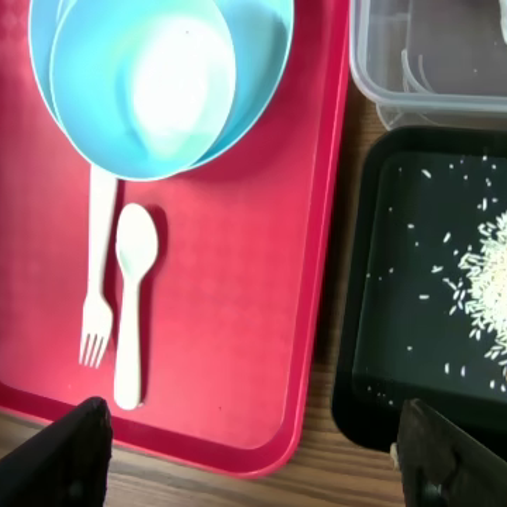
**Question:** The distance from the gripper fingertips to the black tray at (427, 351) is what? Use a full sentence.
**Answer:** Right now, the black tray at (427, 351) is 22.5 cm from the gripper tips.

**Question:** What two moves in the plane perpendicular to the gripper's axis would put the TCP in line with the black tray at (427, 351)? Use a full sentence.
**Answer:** The sideways and vertical offset from the gripper's axis to the black tray at (427, 351) is 10.9 cm to the right and 10.6 cm down.

